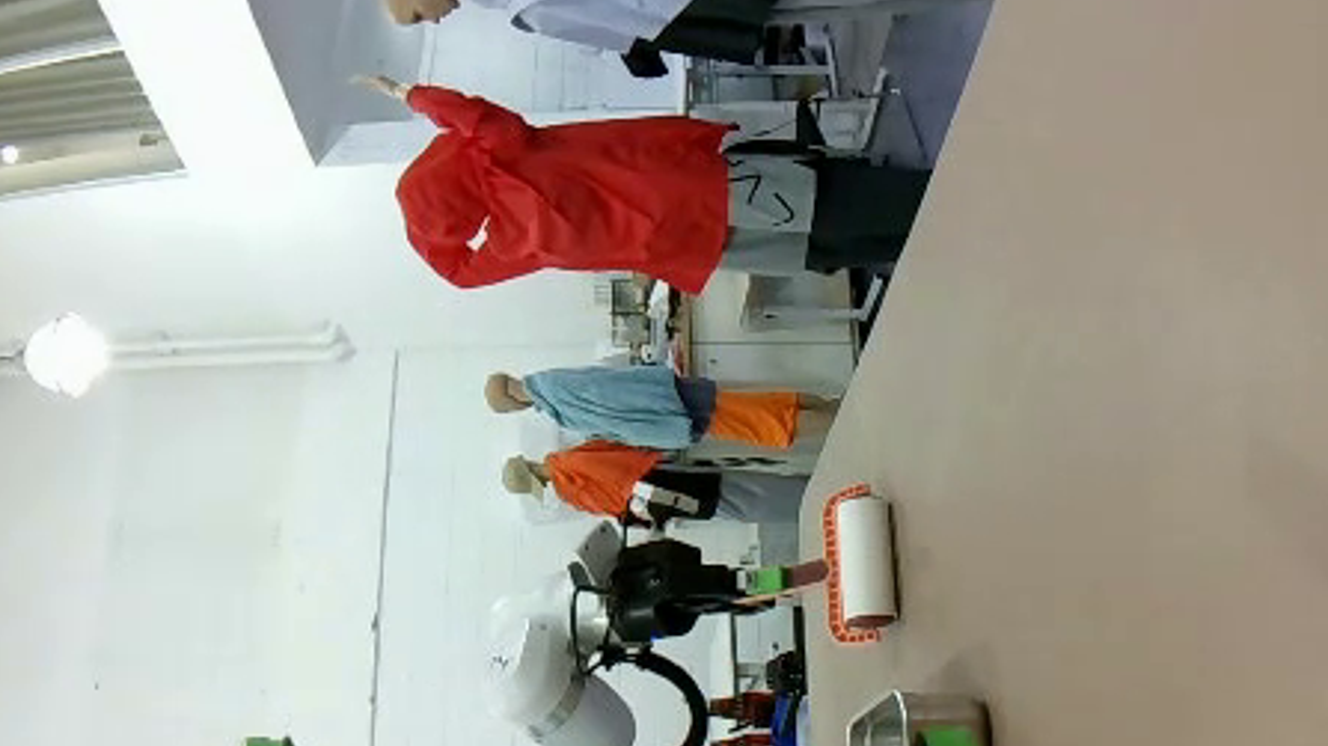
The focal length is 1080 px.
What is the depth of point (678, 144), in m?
2.87
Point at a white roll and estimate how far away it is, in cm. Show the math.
Position in the image: (868, 563)
Edges: (863, 497), (869, 628)
Size in the image = √((869 - 863)² + (628 - 497)²) = 131 px
Real size ≈ 10.7 cm
Distance = focal length · real size / size in the image = 1080 · 10.7 / 131 = 88.2 cm
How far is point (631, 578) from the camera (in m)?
1.01
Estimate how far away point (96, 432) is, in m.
4.98
